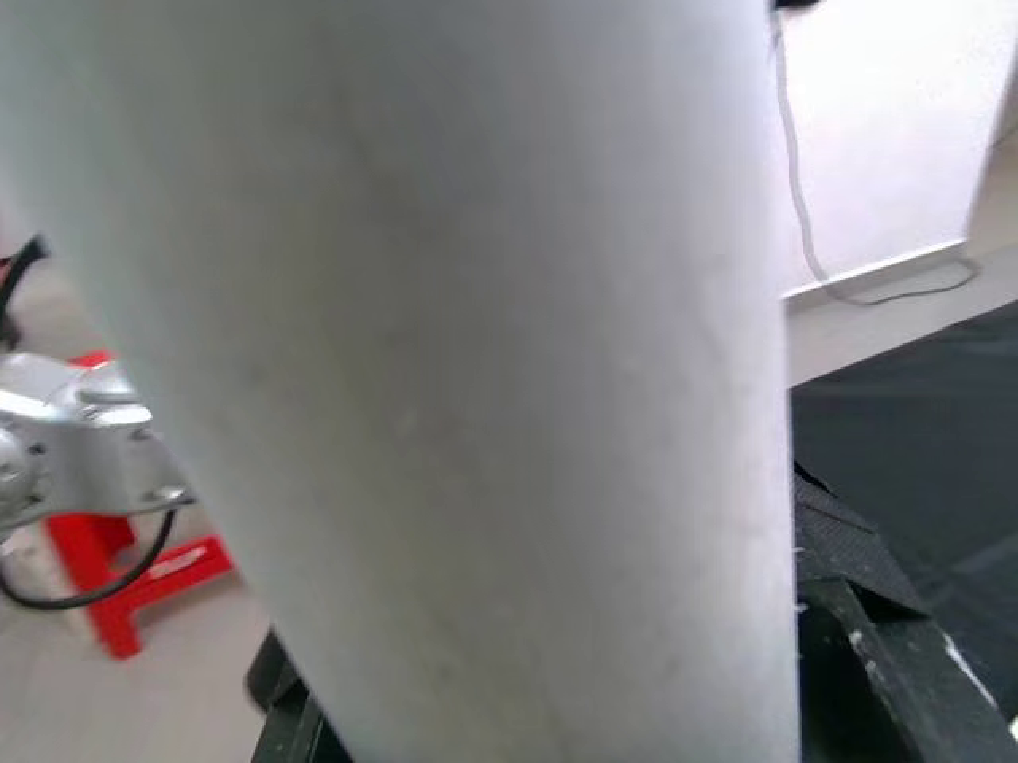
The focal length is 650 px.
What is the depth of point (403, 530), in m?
0.05
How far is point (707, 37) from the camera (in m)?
0.04
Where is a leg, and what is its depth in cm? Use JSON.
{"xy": [477, 364], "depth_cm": 4.6}
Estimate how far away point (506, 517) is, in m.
0.05
